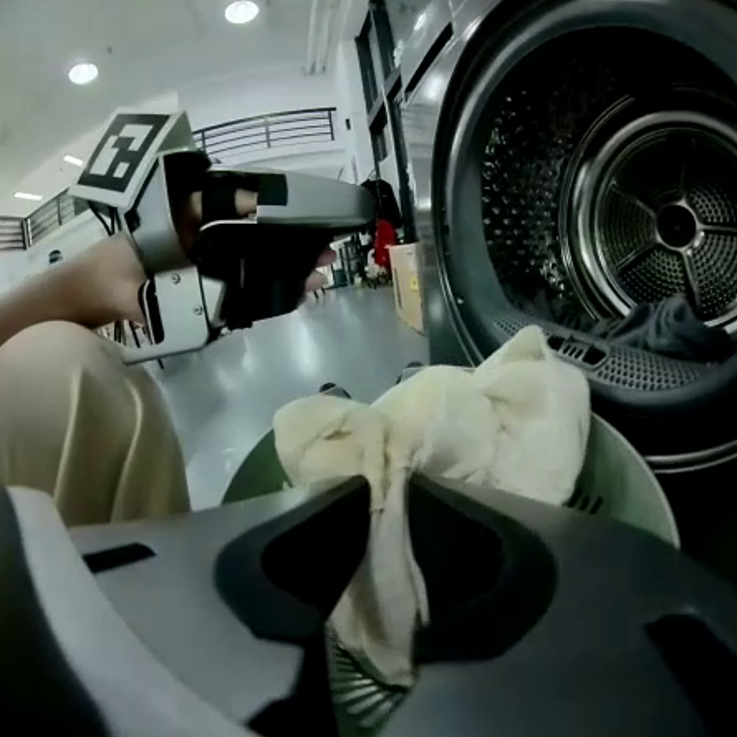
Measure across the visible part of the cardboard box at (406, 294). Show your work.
Actual size: about 46.7 cm
Edge pixels: (403, 246), (409, 325)
Size in pixels = sqrt((409 - 403)^2 + (325 - 246)^2) = 79 px
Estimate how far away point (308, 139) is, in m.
4.035
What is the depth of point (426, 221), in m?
0.401
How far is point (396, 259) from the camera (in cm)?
146.5
